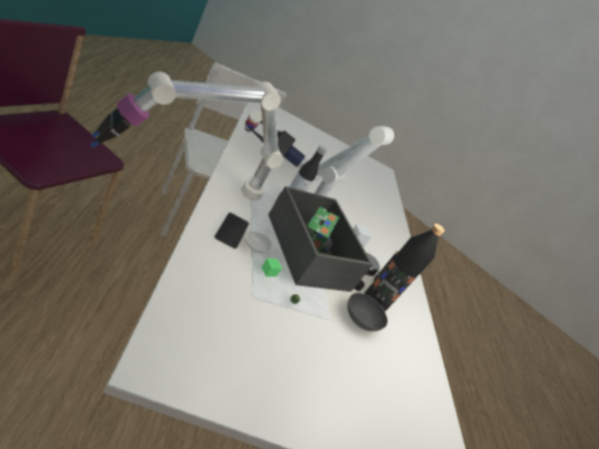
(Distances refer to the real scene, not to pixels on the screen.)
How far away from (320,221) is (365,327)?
0.328m

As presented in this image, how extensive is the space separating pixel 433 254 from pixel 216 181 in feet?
2.311

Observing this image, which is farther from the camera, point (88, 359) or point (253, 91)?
point (88, 359)

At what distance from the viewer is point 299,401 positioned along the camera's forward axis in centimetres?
96.0

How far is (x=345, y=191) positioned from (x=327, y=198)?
0.430m

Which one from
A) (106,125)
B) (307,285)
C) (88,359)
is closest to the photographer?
(106,125)

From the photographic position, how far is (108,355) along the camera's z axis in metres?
1.770

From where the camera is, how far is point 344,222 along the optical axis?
142.6 centimetres

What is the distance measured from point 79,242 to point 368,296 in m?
1.473

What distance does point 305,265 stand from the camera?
1.223 metres

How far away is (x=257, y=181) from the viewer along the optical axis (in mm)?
1442

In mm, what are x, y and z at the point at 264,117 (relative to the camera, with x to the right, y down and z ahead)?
(-97, -303, 1286)

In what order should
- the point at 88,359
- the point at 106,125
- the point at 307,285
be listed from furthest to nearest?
the point at 88,359
the point at 307,285
the point at 106,125

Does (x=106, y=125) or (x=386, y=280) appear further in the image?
(x=386, y=280)

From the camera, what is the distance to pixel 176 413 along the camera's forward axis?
82.3cm

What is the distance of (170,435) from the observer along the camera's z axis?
1.654 meters

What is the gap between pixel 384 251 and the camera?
1656 millimetres

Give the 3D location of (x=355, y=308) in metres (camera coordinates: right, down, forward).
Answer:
(0.161, 0.240, 1.296)

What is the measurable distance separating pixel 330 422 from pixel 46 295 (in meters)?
1.398

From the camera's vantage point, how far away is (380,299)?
1.328 meters

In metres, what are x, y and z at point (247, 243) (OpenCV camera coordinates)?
(-0.145, 0.052, 1.257)

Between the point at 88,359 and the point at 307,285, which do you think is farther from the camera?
the point at 88,359

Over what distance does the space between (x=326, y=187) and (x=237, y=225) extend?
386 millimetres
